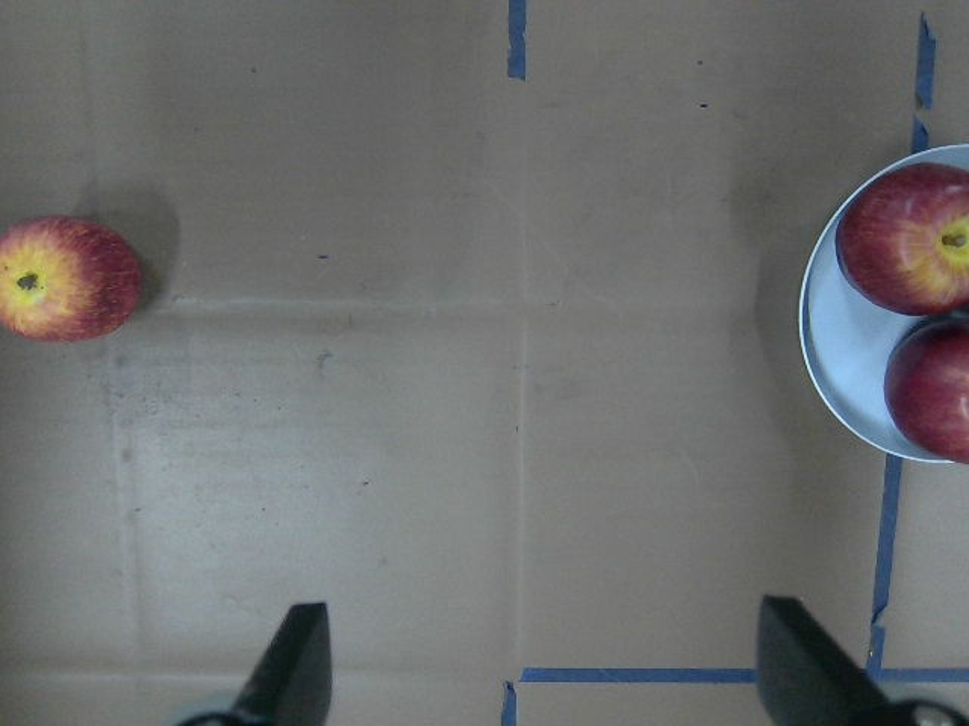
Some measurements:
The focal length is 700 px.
(1) Which edge of the apple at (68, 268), left or right as the camera sees it, should a person grab to hold it at the end nearest the gripper?
[a] left
[b] right
Solution: b
(2) Is the apple's pixel x-coordinate greater than half the image width?
[a] yes
[b] no
Solution: b
